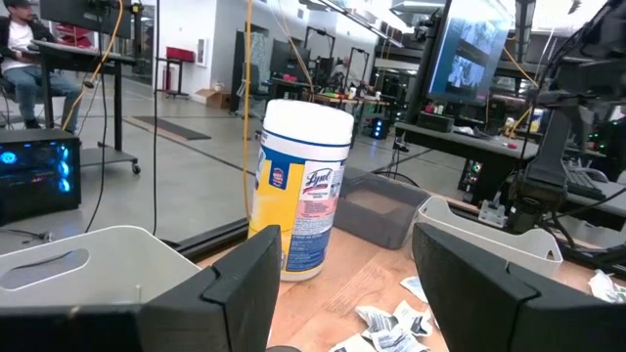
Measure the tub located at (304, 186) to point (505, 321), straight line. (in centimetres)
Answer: Roughly 30 centimetres.
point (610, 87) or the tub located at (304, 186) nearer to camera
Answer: The closer one is the tub located at (304, 186).
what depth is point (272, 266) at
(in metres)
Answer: Approximately 0.09 metres.
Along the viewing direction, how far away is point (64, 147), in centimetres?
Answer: Approximately 189 centimetres.
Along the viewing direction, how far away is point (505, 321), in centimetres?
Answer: It's about 6 centimetres away.
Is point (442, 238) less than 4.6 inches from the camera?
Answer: yes
